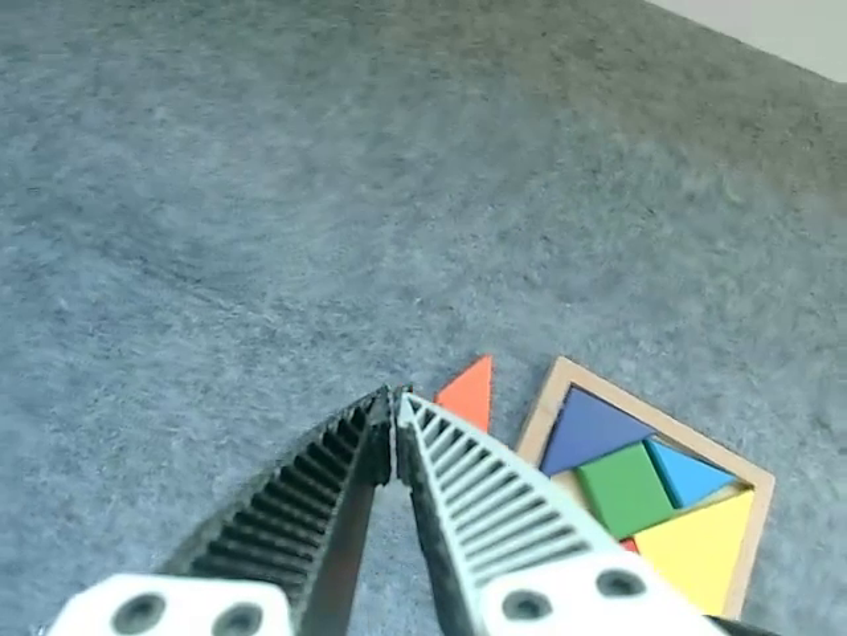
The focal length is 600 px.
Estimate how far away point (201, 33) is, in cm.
32.8
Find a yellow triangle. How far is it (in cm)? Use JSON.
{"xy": [692, 549], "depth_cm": 27.3}
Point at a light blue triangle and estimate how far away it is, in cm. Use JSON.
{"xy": [690, 477], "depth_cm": 28.4}
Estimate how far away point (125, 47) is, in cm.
31.7
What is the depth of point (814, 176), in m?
0.370
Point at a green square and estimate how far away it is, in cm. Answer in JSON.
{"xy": [622, 482], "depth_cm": 27.7}
